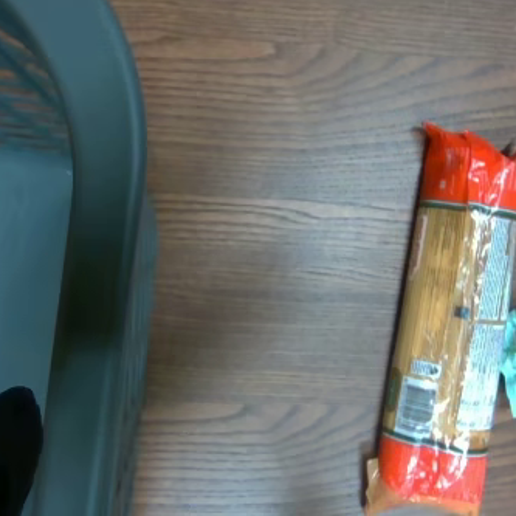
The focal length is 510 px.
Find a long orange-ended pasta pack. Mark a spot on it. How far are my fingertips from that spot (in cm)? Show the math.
Where the fingertips would meet: at (292, 416), depth ≈ 9.5 cm
Long orange-ended pasta pack: at (428, 468), depth ≈ 37.7 cm
Forward = object depth - fingertip depth = 37.7 - 9.5 = 28.2 cm
Right of the fingertips ≈ 9.9 cm
Down from the fingertips ≈ 14.0 cm
Total distance = sqrt(forward^2 + right^2 + down^2) = sqrt(28.2^2 + 9.9^2 + 14.0^2) = 33.0 cm
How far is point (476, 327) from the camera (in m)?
0.37
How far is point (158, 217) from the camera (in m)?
0.39
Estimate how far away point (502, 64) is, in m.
0.41
